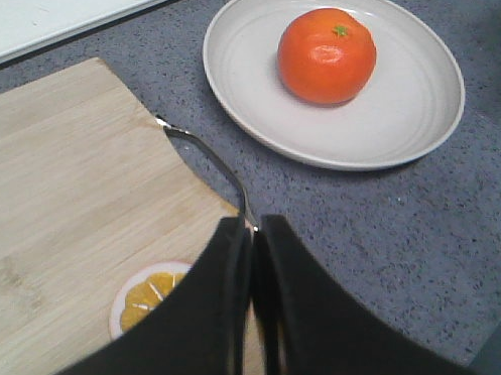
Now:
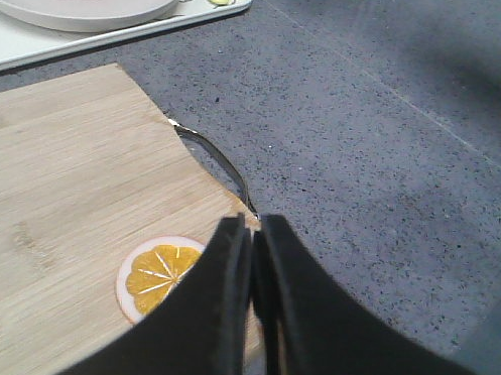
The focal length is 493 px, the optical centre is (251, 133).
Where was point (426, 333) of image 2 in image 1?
[439, 342]
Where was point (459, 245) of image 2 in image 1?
[474, 239]
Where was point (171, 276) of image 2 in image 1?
hidden
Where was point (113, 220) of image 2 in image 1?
[103, 247]
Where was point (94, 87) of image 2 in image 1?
[75, 88]
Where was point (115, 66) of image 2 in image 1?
[96, 60]
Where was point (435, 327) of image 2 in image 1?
[449, 334]
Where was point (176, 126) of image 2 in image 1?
[167, 127]
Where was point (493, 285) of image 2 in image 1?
out of view
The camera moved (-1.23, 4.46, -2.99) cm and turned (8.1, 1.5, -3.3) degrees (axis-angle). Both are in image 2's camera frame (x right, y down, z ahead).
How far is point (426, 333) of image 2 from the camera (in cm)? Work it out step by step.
Match in image 1: (439, 342)
Lens distortion: small
With the camera's turn undone = (439, 342) rotated by (-8.1, -1.5, 3.3) degrees = (423, 439)
Disparity in y = 439 - 333 = 106 px
Pixels from centre = 439 - 133 = 306 px
Depth = (focal length * move down - pixels from centre * move ahead) / disparity = (493 * 4.46 - 306 * (-2.99)) / 106 = (2198.78 - (-914.94)) / 106 = 3113.72 / 106 = 29.4 cm
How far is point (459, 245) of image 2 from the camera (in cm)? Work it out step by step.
Match in image 1: (474, 239)
Lens distortion: small
With the camera's turn undone = (474, 239) rotated by (-8.1, -1.5, 3.3) degrees = (459, 326)
Disparity in y = 326 - 245 = 81 px
Pixels from centre = 326 - 133 = 193 px
Depth = (focal length * move down - pixels from centre * move ahead) / disparity = (493 * 4.46 - 193 * (-2.99)) / 81 = (2198.78 - (-577.07)) / 81 = 2775.85 / 81 = 34.3 cm
